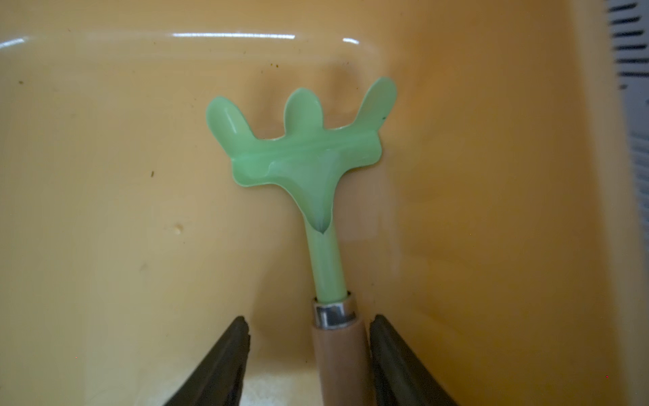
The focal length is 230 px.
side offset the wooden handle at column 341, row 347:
0.010 metres to the right
